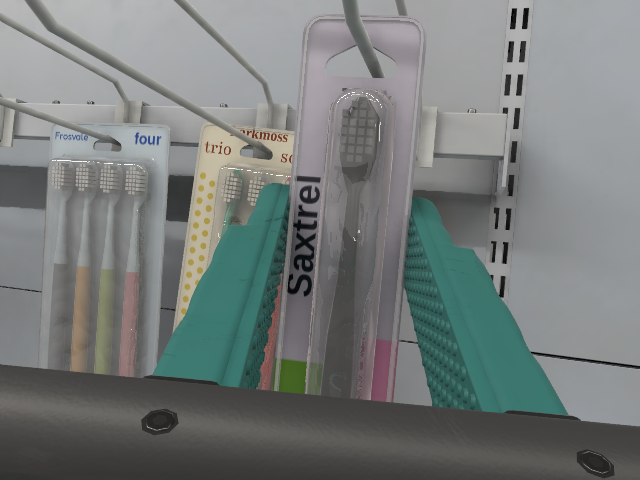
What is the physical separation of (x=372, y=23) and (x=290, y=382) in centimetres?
13.2

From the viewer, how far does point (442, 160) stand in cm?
43.4

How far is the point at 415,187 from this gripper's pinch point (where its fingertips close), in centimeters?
24.3

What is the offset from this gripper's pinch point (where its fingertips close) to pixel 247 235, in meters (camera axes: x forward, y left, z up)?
(-0.054, 0.031, -0.007)

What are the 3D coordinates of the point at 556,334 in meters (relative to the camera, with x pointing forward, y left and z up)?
(0.406, -0.181, -0.072)

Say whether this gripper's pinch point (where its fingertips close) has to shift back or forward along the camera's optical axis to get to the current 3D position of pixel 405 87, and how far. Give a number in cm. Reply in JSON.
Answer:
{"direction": "back", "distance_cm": 2.2}

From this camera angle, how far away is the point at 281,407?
7.5 centimetres

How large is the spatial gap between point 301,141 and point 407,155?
3.8cm

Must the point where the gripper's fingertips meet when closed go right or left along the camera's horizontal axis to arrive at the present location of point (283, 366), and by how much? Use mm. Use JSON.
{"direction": "left", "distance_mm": 23}

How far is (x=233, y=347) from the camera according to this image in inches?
4.16

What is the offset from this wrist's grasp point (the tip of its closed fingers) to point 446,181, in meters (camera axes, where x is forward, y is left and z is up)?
(0.224, -0.093, 0.040)

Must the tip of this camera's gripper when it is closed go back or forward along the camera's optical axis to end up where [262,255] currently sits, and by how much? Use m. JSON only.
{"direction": "back", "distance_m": 0.063}

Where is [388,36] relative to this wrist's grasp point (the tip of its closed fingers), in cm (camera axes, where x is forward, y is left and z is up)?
(-2.1, -1.4, 6.3)

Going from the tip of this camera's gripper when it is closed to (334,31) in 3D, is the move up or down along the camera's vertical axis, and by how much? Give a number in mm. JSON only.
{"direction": "up", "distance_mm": 66}

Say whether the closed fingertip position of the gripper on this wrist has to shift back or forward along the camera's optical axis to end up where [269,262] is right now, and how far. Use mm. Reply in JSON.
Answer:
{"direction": "back", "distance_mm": 67}

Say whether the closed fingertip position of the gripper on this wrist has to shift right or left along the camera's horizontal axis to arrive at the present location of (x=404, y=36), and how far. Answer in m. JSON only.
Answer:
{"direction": "right", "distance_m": 0.020}

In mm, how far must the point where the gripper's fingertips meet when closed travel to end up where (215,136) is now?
212

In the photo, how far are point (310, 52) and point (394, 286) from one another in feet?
0.292

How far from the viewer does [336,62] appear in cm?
46.1

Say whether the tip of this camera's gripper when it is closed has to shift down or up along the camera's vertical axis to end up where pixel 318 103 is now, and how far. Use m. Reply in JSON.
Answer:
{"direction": "up", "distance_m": 0.041}
